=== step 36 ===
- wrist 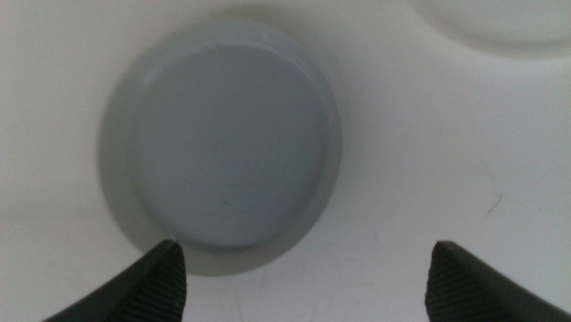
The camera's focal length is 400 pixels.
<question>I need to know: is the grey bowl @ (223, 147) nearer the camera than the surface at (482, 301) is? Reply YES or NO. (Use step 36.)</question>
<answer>NO</answer>
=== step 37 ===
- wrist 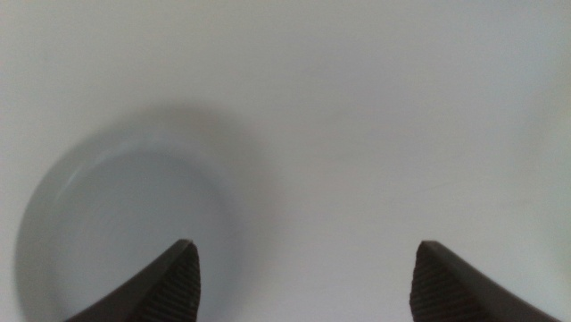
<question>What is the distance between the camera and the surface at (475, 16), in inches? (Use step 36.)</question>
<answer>10.8 inches</answer>
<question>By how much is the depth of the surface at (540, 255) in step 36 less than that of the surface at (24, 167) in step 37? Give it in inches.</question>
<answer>3.4 inches</answer>
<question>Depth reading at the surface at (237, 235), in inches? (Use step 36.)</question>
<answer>11.6 inches</answer>
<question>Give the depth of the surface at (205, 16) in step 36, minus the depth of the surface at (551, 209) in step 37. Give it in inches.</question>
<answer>2.1 inches</answer>
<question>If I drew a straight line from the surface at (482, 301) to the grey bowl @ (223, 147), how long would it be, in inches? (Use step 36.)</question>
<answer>9.3 inches</answer>
